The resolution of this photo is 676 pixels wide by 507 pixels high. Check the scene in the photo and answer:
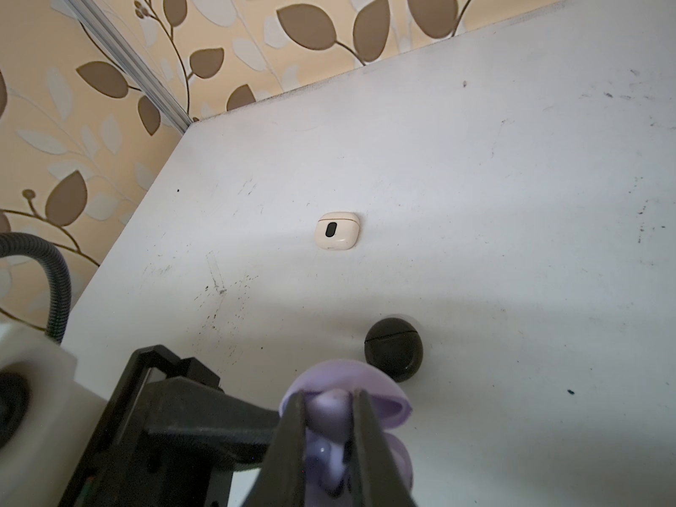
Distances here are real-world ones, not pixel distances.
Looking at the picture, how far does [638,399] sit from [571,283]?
0.259ft

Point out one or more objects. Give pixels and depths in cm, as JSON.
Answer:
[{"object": "closed white case", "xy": [337, 231], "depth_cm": 32.2}, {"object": "closed black round case", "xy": [394, 347], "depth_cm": 24.1}, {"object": "lavender earbud", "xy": [329, 414], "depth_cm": 8.8}, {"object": "raised lid", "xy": [388, 397], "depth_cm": 10.1}]

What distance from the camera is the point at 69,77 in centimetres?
54.4

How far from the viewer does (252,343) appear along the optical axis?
318 millimetres

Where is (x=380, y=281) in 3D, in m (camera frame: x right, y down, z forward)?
(0.044, 0.027, 0.298)

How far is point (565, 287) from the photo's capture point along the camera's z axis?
236mm

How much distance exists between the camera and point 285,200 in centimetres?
42.2

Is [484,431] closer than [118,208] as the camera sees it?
Yes

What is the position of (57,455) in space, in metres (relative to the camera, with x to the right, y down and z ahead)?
(-0.098, 0.065, 0.097)

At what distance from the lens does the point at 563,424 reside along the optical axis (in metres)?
0.197

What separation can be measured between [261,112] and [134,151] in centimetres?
33.3

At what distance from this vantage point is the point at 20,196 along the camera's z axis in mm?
481

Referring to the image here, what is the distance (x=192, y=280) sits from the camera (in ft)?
1.339

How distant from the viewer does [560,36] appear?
1.249 ft

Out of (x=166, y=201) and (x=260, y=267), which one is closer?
(x=260, y=267)

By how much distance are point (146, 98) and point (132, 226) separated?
1.126ft

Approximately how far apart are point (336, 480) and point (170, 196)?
61.4 centimetres

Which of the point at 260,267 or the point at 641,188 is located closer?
the point at 641,188
